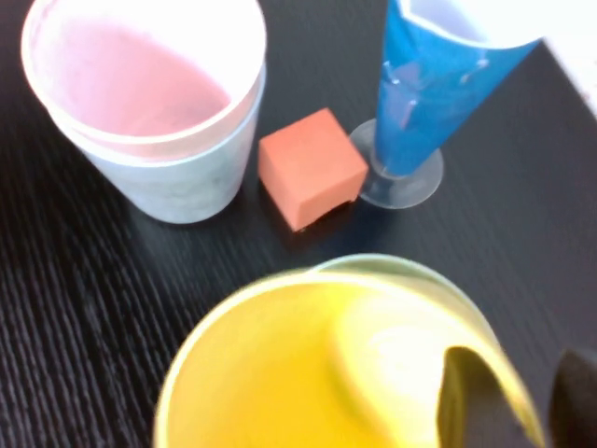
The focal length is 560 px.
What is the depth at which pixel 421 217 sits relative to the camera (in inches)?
12.00

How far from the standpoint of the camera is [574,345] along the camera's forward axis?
28.6 cm

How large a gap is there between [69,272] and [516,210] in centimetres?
23.7

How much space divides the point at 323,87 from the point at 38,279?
0.613 feet

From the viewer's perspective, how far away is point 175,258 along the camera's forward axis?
0.935ft

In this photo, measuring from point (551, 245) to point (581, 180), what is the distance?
0.05 metres

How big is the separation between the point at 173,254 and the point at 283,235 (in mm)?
57

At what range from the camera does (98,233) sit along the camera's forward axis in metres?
0.29

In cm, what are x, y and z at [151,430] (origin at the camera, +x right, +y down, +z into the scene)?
(-6.3, 9.1, 25.9)

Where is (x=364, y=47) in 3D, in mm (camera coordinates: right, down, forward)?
(45, -113, 349)

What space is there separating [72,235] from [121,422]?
0.10 m

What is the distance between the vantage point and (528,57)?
35.3 centimetres

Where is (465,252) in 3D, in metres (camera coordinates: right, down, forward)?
(0.093, 0.012, 0.300)

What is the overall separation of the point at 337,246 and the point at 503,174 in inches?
4.15

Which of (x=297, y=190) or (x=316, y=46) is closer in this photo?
(x=297, y=190)

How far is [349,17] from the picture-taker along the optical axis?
357 mm

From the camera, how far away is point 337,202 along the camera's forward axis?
284mm

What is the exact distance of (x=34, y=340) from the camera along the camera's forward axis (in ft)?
0.88

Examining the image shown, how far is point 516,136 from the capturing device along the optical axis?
329mm
